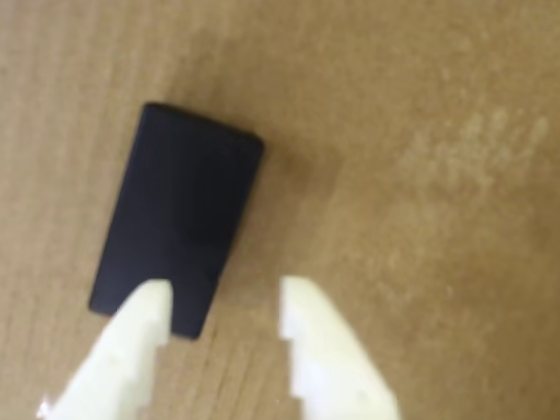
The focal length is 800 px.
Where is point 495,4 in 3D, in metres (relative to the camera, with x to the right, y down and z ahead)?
(0.033, -0.032, 0.121)

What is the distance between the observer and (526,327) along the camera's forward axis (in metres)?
0.142

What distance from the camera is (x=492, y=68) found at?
0.125m

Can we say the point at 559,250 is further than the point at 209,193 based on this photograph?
Yes

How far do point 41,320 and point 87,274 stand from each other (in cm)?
1.1

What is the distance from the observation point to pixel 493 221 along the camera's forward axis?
0.134 m

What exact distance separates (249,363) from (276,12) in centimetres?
6.0

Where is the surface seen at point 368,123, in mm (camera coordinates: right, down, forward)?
(14, -14, 125)

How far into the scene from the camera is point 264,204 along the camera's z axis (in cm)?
12.8

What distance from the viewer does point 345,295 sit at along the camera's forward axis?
0.136 metres

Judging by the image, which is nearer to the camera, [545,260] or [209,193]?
[209,193]

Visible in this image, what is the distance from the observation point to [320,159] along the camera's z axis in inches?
4.98

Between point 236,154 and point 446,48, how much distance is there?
0.128 feet

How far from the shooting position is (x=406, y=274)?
5.35 inches

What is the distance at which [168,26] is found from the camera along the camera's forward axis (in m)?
0.118

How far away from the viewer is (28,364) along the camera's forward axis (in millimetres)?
135

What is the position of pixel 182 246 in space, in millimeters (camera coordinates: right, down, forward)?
(-14, 5, 112)

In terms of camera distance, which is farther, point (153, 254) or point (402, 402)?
point (402, 402)

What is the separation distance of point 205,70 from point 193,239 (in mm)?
27

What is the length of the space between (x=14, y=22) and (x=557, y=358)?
0.356 feet
